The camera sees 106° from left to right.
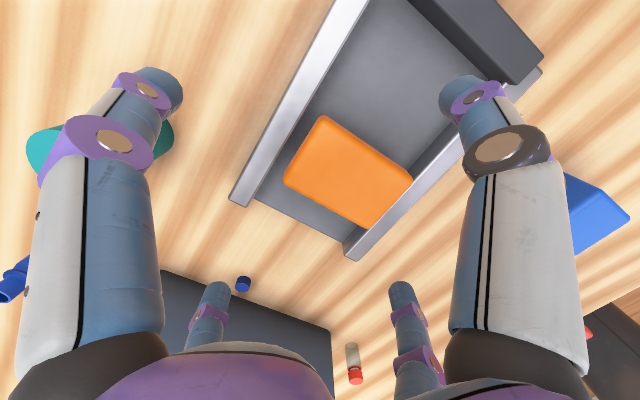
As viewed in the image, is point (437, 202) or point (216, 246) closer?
point (437, 202)

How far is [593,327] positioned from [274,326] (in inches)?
24.93

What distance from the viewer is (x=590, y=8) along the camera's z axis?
0.18 meters

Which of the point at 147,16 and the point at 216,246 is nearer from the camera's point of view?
the point at 147,16

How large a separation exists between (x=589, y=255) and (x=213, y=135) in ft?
1.51

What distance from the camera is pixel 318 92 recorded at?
0.20 meters

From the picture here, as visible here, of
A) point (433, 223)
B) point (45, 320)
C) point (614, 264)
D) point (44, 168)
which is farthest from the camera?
point (614, 264)

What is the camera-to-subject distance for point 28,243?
0.27m

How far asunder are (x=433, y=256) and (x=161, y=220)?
0.32 m

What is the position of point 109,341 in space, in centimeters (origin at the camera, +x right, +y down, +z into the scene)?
(-3.9, 2.6, 4.5)

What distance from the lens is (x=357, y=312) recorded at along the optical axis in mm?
353

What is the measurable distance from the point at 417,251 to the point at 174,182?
0.914ft

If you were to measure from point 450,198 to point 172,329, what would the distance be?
32.2cm

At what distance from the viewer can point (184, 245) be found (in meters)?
0.28

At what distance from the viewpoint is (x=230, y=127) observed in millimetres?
214

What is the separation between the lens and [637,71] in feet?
0.66

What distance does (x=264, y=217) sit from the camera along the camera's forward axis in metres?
0.26

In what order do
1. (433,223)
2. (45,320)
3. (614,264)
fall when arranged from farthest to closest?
1. (614,264)
2. (433,223)
3. (45,320)

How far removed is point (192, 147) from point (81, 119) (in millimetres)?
164

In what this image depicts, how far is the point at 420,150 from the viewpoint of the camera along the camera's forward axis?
22.2 centimetres

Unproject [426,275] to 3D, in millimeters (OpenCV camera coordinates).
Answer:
(138, 98, 317)

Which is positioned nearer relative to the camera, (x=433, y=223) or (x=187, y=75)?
(x=187, y=75)

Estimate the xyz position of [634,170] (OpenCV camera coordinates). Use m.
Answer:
(0.318, -0.030, 0.247)
